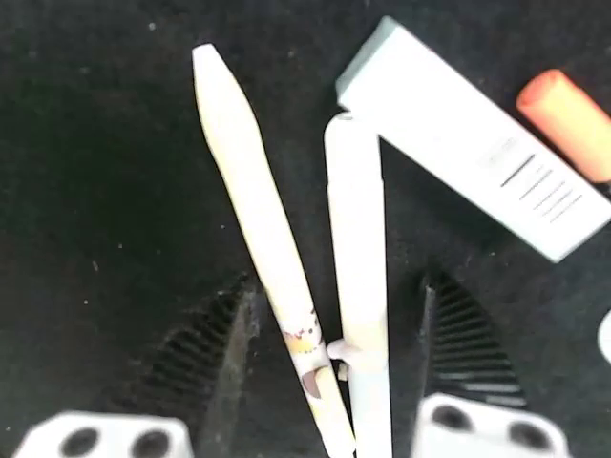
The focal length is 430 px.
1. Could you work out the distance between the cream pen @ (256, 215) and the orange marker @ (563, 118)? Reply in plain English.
0.068 metres
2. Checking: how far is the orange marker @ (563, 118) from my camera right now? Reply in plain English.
About 0.088 metres.
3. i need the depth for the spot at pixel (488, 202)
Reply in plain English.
It's roughly 0.098 metres from the lens.
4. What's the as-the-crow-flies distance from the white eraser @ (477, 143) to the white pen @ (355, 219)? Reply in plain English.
They're about 0.031 metres apart.
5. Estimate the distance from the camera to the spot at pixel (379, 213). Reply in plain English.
Approximately 0.103 metres.
